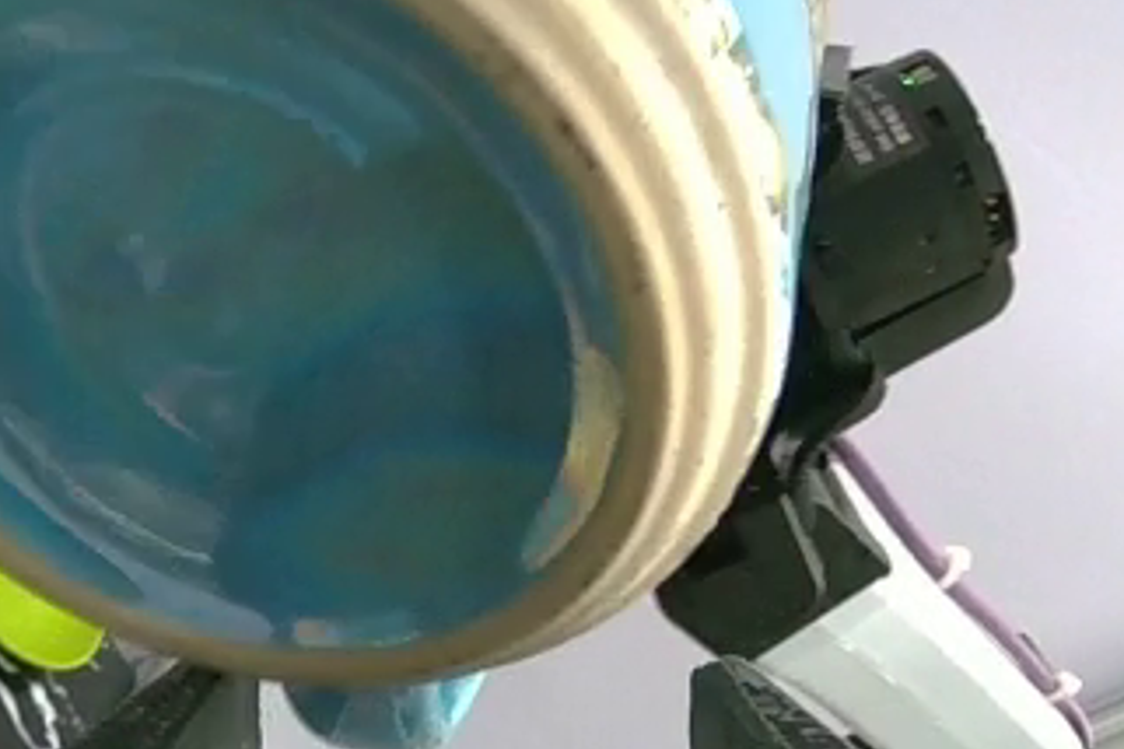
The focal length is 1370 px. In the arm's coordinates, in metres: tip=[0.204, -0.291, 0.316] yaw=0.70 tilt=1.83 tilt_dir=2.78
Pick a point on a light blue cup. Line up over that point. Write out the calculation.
Light blue cup: pixel (271, 183)
Where the gripper would land: (398, 727)
Gap right in the image ≈ -0.056 m
Gap up in the image ≈ -0.032 m (as if seen from straight overhead; perspective puts the point's pixel above the landing spot)
Image right, in the arm's axes = (cos(yaw), sin(yaw)) = (cos(0.70), sin(0.70)) = (0.765, 0.644)
Image up, in the arm's axes = (-sin(yaw), cos(yaw)) = (-0.644, 0.765)
Move = gap right × image right + gap up × image up = -0.056 × (0.765, 0.644) + (-0.032) × (-0.644, 0.765) = (-0.022, -0.061) m
New position = tip + move = (0.204, -0.291) + (-0.022, -0.061) = (0.182, -0.352) m
Distance to move = √((-0.022)² + (-0.061)²) = 0.065 m
Already lined up (within 0.02 m)? 0.065 ≥ 0.02, so no
